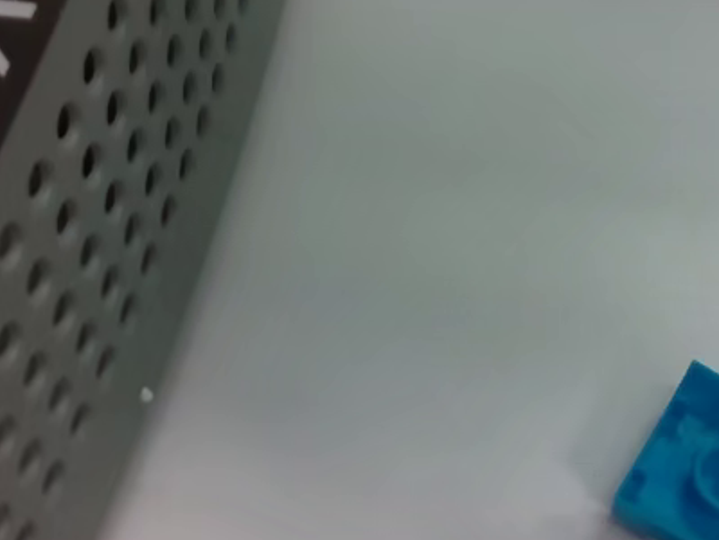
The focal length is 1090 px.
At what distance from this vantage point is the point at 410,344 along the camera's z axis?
0.728 ft

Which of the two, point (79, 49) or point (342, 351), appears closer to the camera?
point (79, 49)

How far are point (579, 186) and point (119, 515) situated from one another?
0.12m

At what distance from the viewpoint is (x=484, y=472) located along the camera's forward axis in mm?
208

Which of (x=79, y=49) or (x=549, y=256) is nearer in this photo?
(x=79, y=49)

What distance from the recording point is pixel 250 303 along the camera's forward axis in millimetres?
230

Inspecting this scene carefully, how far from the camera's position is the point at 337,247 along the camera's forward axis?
23.4cm

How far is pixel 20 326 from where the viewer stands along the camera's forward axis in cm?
15.8

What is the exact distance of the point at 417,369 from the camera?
21.9 cm

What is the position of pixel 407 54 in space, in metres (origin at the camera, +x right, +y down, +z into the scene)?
(0.011, -0.051, 0.256)

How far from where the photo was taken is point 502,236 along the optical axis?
0.757 ft

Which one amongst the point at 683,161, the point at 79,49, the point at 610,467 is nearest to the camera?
the point at 79,49

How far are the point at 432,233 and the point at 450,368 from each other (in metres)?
0.03

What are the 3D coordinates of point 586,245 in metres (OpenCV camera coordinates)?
(0.048, -0.005, 0.228)

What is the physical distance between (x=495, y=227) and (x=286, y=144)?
0.05 meters

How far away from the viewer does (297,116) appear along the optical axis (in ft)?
0.82

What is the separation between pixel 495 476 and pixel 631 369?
3.5 centimetres

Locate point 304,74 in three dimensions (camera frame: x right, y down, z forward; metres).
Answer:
(-0.013, -0.046, 0.256)

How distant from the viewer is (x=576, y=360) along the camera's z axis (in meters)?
0.22

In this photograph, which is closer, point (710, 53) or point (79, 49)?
point (79, 49)

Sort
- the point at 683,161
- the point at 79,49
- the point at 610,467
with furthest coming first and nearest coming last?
the point at 683,161
the point at 610,467
the point at 79,49

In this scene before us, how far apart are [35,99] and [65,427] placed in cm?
5.5

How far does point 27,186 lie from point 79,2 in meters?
0.03
